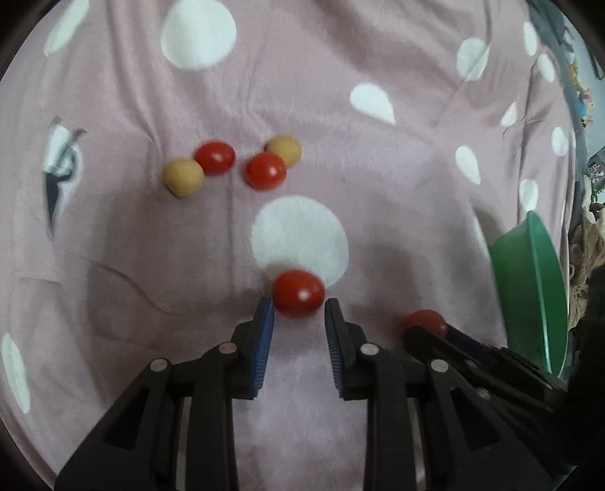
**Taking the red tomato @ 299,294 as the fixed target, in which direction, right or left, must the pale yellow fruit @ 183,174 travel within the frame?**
right

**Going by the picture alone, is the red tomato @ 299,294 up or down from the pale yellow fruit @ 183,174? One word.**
down

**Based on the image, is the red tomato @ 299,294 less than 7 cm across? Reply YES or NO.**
YES.

